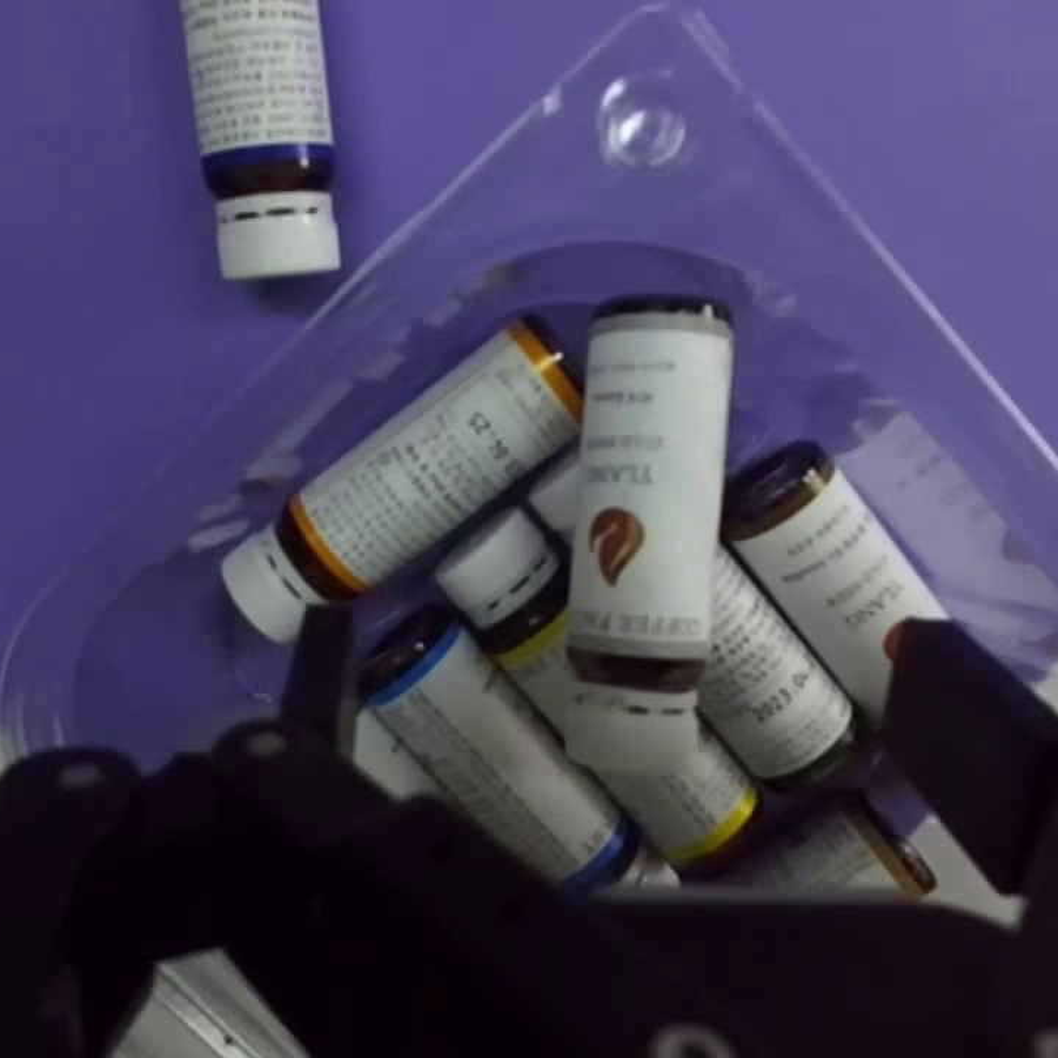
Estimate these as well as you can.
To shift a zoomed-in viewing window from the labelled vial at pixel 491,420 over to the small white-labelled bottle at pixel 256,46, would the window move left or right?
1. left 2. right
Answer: 1.
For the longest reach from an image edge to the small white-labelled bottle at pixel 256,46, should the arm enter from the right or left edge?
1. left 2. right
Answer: 2.
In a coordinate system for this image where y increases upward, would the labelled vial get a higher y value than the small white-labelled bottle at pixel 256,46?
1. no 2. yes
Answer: 1.
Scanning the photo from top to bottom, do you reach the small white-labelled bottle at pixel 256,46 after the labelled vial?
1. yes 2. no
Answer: 2.
